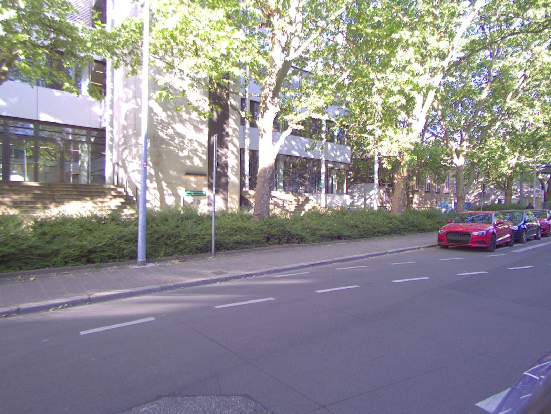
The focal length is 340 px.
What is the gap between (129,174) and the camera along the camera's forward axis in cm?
1624

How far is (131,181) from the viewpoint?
53.2 feet

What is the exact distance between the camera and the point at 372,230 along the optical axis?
14.8m

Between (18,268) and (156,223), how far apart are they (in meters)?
3.65

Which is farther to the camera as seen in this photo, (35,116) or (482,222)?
(35,116)

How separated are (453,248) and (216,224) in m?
8.74

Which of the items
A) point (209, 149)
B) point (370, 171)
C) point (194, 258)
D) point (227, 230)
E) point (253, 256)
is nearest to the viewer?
point (194, 258)

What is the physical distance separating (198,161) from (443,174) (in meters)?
38.7

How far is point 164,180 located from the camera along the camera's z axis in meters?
16.7

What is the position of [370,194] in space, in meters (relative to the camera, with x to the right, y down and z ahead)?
(11.89, -1.55, 43.74)

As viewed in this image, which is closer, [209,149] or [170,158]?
[170,158]

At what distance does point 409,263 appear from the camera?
31.2 feet

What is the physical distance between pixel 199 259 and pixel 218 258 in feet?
1.57

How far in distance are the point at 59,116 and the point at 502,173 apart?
32.3 m

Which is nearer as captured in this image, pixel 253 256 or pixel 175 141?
pixel 253 256

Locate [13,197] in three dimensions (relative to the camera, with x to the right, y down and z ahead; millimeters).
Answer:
(-9698, -340, 12238)

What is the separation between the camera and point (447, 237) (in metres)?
12.9

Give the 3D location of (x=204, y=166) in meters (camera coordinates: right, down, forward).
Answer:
(-3.83, -2.09, 18.26)

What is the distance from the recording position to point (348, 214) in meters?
15.6

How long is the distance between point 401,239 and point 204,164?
10.4 m

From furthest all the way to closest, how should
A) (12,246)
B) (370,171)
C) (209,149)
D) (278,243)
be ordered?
(370,171)
(209,149)
(278,243)
(12,246)

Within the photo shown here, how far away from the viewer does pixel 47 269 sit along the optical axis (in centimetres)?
673

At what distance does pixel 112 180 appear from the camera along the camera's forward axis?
15977 millimetres
